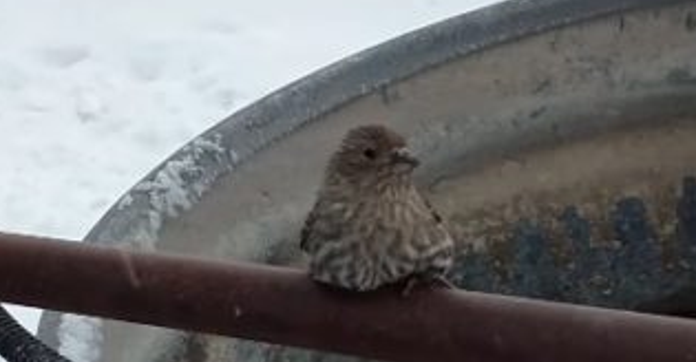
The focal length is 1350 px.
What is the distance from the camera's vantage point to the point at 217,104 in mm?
4905

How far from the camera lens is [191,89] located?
5.07 m

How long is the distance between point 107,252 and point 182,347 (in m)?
0.59

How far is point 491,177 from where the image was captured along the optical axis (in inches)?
93.4

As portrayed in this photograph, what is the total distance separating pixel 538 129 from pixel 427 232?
0.94m

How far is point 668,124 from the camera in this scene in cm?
243

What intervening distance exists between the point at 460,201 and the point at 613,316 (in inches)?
50.8

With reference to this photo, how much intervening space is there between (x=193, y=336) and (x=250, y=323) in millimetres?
646

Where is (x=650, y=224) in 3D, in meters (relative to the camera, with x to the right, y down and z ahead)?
(0.56, 0.08, 2.48)

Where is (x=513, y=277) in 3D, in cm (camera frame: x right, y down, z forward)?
(30, 17, 242)

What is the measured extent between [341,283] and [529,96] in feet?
3.74

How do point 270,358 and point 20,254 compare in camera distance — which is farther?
point 270,358

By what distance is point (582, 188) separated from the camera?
7.94 ft

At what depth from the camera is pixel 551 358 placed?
1.09 metres

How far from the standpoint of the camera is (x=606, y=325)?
1.08m

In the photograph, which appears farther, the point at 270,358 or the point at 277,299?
the point at 270,358

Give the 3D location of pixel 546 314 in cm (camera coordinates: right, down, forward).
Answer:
(17, 11, 111)

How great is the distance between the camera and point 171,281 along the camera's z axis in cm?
122

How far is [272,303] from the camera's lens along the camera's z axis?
47.7 inches

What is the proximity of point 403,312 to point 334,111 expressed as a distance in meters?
0.89
